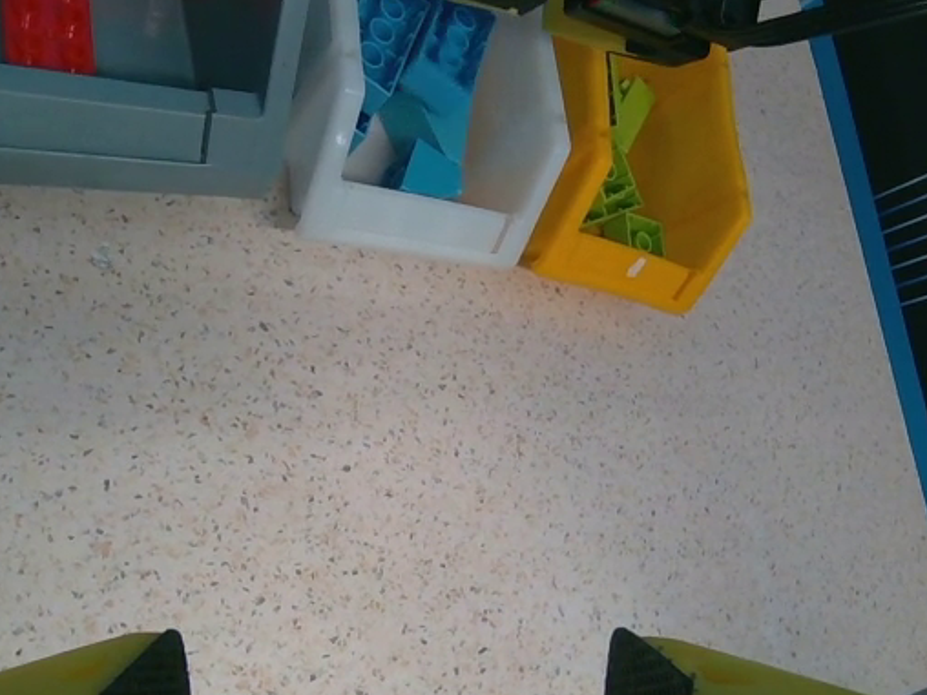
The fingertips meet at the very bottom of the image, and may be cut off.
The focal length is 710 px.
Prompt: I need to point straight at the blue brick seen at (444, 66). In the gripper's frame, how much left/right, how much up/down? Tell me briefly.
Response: Move 2.0 centimetres to the right and 6.6 centimetres up.

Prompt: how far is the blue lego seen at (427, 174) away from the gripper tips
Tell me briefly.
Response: Around 29.1 centimetres, I'd say.

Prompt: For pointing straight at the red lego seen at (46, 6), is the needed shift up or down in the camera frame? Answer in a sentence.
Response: Head up to aim at the red lego seen at (46, 6).

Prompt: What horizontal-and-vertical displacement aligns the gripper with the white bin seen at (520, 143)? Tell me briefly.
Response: Slide 5.8 centimetres to the right and 3.2 centimetres up.

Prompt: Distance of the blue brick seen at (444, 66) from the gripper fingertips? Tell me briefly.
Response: Around 33.0 centimetres to the blue brick seen at (444, 66).

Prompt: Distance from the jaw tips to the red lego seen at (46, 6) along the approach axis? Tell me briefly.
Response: About 24.9 centimetres along the axis.

